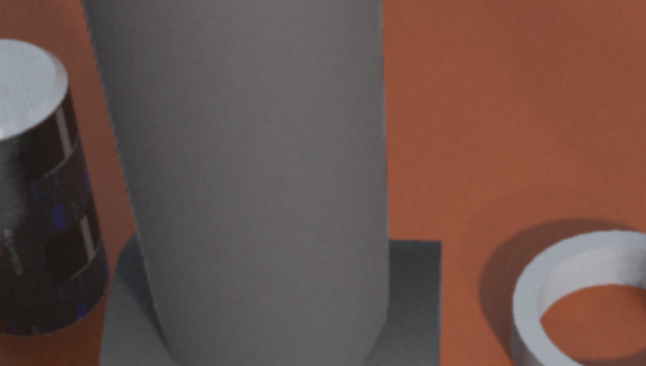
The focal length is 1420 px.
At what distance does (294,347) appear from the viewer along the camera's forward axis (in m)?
0.41

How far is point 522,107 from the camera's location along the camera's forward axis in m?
0.74

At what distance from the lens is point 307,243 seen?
1.241 feet

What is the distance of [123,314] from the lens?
1.470 ft

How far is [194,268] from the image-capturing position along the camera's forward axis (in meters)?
0.39

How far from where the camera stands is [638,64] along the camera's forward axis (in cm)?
76.4

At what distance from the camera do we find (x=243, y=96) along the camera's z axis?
334mm

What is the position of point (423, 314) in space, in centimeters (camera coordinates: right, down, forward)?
(3.1, 4.1, 44.0)

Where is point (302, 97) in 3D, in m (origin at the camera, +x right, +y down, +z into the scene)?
(-0.005, -0.020, 0.340)

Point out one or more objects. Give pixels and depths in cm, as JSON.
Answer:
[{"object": "can", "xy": [10, 184], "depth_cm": 57.3}]

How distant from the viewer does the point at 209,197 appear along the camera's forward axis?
0.36 m
